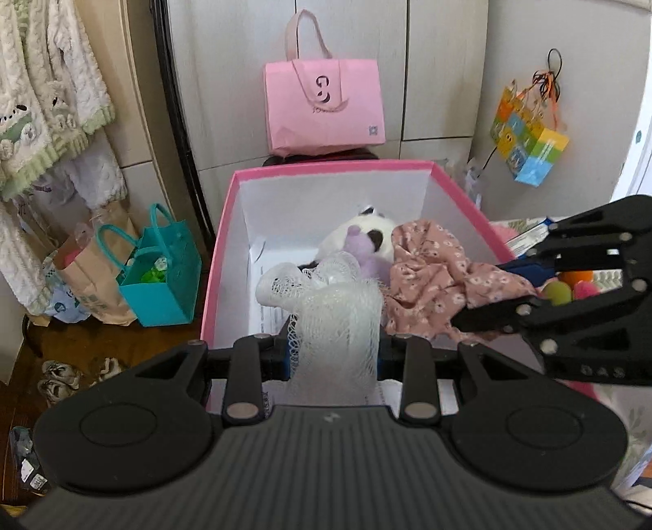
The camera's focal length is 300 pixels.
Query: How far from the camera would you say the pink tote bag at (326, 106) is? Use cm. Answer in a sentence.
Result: The distance from the camera to the pink tote bag at (326, 106) comes out to 74.9 centimetres.
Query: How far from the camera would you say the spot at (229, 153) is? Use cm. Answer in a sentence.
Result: The distance from the camera to the spot at (229, 153) comes out to 87.6 centimetres.
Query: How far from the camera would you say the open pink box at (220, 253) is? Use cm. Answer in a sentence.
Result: The distance from the camera to the open pink box at (220, 253) comes out to 19.8 centimetres.
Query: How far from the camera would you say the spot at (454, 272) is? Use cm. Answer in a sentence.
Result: The distance from the camera to the spot at (454, 272) comes out to 15.5 centimetres.
